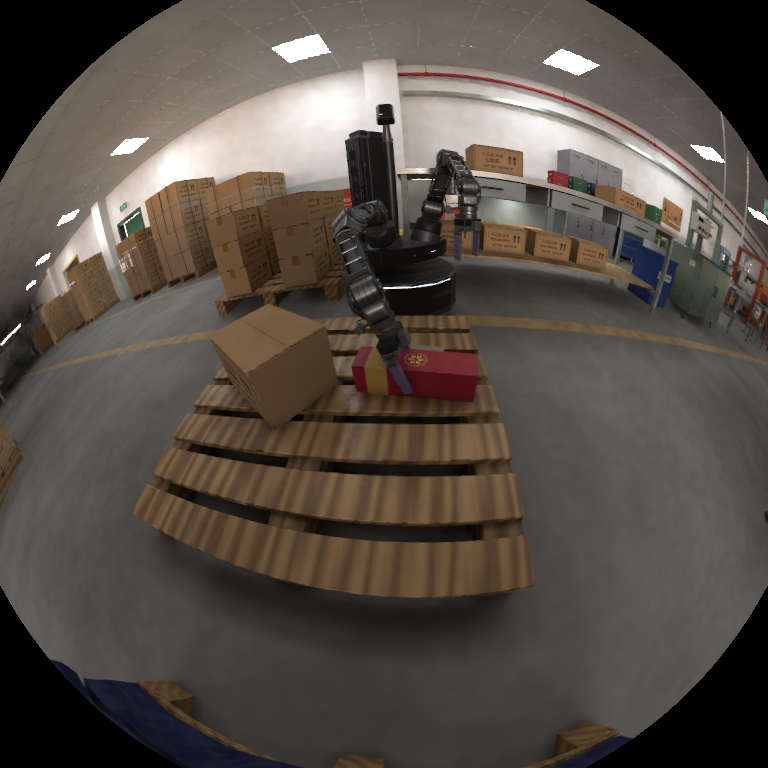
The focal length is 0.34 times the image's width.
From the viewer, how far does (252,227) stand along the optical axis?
1.459 metres

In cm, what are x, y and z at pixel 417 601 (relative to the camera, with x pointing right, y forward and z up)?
(7.2, 41.9, -46.4)

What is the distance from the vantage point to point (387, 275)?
115.7cm

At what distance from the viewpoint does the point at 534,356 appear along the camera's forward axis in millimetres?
1023

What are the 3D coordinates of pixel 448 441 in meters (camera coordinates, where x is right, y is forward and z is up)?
(0.153, 0.595, -0.136)

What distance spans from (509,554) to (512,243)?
6.411 ft

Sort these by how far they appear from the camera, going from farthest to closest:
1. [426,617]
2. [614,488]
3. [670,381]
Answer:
1. [670,381]
2. [614,488]
3. [426,617]

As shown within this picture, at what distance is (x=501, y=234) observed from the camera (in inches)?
61.11

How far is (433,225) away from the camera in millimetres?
1118

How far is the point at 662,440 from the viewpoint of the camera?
0.585 m

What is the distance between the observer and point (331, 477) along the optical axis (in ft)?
1.786

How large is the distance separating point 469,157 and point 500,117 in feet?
11.045

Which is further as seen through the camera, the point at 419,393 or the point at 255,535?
the point at 419,393

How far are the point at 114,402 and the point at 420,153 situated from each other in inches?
192.82

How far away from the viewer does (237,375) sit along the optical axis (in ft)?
2.067

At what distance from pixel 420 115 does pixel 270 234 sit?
351.4 centimetres

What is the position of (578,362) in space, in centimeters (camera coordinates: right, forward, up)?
(89.8, 97.2, 9.9)

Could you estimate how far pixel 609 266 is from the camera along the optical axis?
168.9 cm

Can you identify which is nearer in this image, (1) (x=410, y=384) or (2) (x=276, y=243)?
(1) (x=410, y=384)

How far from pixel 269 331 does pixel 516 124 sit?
5123 millimetres

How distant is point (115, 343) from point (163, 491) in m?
2.885

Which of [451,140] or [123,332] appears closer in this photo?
[123,332]

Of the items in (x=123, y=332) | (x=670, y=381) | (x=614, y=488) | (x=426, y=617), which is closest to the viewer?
(x=426, y=617)
